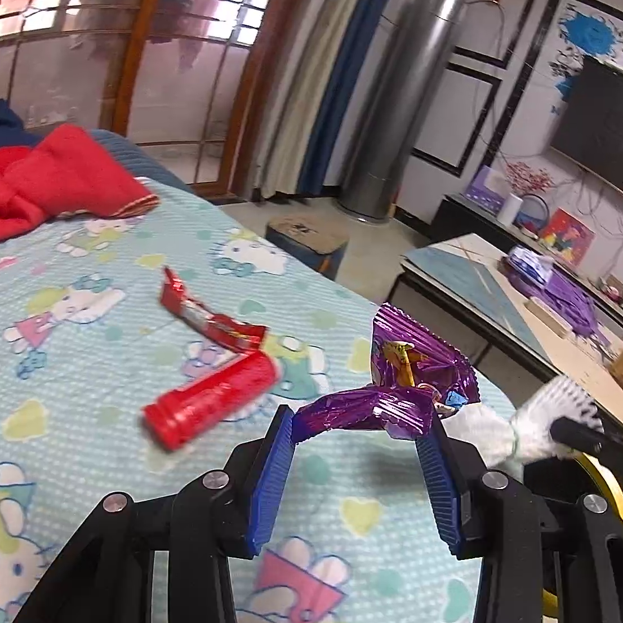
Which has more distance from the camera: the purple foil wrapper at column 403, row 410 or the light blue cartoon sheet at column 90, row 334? The light blue cartoon sheet.
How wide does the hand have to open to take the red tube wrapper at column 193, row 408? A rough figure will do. 3 cm.
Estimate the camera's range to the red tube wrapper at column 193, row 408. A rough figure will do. 19 cm.
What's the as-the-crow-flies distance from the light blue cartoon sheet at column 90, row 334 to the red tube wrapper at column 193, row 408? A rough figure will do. 13 cm.
